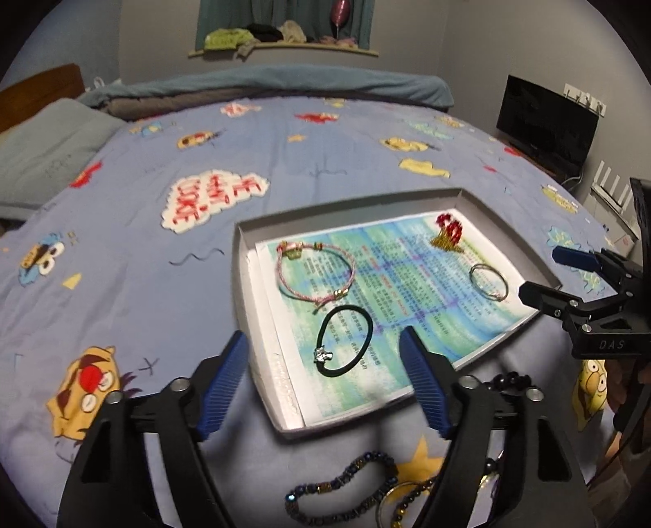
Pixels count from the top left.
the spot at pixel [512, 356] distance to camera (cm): 16
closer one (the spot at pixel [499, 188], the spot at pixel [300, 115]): spot at pixel [499, 188]
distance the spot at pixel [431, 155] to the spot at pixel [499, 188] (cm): 17
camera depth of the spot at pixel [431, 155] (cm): 48
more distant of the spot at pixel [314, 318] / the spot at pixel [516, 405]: spot at pixel [314, 318]
